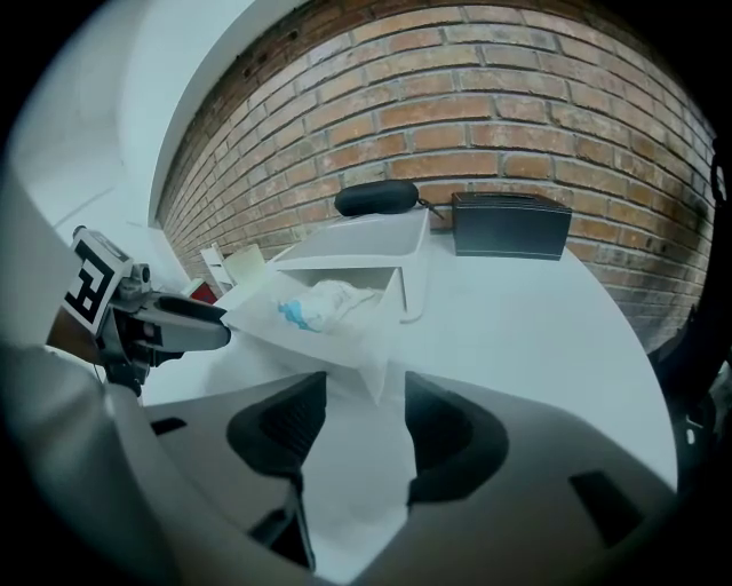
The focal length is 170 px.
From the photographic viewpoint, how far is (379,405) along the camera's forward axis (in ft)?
0.421

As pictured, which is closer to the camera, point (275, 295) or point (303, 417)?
point (303, 417)

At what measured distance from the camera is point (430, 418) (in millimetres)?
78

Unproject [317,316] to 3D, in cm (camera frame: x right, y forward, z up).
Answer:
(-4.5, 15.8, -2.5)

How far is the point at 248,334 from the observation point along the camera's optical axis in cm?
12.9

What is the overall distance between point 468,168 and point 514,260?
0.673 feet

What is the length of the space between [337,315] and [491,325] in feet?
0.538

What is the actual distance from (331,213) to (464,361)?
0.467 m

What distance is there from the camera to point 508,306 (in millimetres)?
174

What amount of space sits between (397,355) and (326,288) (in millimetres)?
101

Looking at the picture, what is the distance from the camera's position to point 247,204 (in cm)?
55.1

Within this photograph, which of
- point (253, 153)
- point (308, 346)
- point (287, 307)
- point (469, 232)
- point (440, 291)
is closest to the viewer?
point (308, 346)

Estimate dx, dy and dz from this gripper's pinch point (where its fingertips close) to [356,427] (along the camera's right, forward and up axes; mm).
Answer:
(0, 11, -57)

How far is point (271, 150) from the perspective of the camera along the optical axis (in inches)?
15.35

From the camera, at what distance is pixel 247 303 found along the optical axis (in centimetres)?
16.7

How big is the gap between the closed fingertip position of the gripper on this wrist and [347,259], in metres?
0.105

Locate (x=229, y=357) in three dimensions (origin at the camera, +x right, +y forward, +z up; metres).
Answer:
(-0.199, 0.204, -0.099)

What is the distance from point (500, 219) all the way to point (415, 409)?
287mm

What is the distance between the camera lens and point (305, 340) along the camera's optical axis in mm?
112

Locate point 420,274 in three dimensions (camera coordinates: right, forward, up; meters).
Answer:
(0.058, 0.178, 0.017)

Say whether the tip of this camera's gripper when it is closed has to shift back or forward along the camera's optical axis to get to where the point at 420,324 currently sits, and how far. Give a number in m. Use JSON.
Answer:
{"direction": "forward", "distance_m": 0.082}

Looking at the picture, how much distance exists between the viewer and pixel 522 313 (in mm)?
160

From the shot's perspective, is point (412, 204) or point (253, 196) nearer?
point (412, 204)

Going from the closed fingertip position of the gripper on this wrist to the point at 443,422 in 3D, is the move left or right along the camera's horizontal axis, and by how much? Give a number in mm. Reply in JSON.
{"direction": "right", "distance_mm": 46}

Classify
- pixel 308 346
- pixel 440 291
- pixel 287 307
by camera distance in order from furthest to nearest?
1. pixel 440 291
2. pixel 287 307
3. pixel 308 346

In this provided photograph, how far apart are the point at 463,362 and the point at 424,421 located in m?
0.082

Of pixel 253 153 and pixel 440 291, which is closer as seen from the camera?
pixel 440 291
